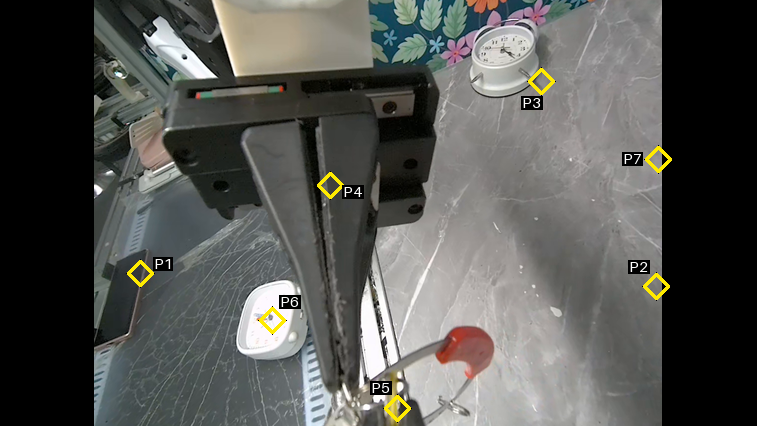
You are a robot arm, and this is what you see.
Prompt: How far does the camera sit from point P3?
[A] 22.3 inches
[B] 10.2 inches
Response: [A] 22.3 inches

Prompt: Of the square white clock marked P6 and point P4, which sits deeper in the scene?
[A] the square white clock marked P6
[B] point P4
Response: [A] the square white clock marked P6

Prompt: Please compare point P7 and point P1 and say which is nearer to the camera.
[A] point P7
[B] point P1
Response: [A] point P7

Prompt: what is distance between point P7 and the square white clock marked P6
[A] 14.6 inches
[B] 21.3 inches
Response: [B] 21.3 inches

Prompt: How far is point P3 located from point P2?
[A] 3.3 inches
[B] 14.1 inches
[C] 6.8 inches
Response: [B] 14.1 inches

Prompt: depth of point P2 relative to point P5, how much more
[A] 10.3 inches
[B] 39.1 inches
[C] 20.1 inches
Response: [A] 10.3 inches

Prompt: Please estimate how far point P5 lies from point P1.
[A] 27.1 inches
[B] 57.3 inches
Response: [A] 27.1 inches

